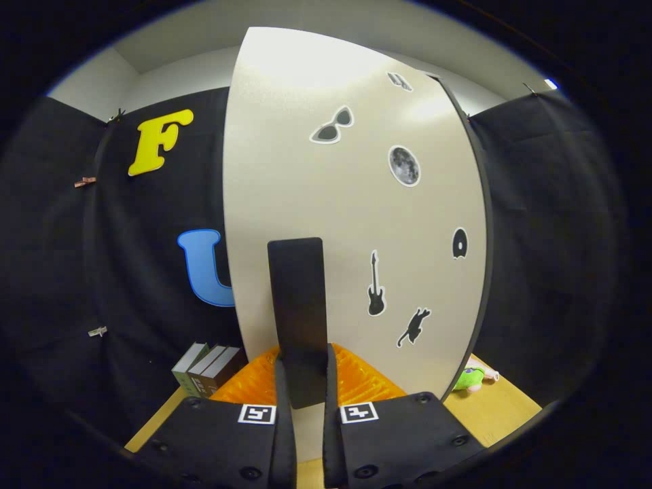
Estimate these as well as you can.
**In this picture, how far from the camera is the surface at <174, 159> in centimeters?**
It's 59.5 cm away.

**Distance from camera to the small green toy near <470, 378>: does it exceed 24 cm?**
yep

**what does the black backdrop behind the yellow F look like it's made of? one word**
fabric

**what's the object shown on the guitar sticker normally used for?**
playing music

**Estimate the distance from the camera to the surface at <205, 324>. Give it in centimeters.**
Estimated at 64.0 cm.

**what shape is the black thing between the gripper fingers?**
long rectangle

